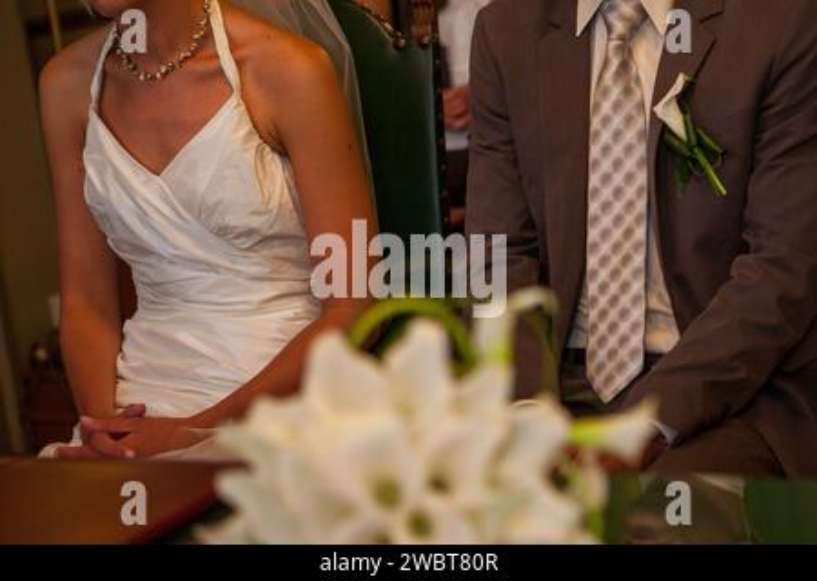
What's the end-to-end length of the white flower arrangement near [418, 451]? approx. 31.0 cm
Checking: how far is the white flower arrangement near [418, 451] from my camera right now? approx. 130.3 cm
